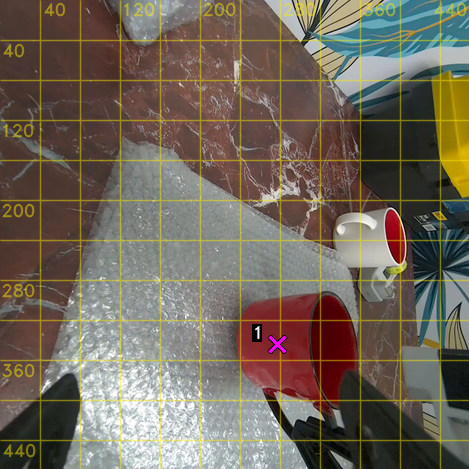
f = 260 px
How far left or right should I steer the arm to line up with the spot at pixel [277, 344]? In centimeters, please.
6.1 cm right.
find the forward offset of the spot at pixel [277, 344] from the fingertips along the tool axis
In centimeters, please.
~10.3 cm.
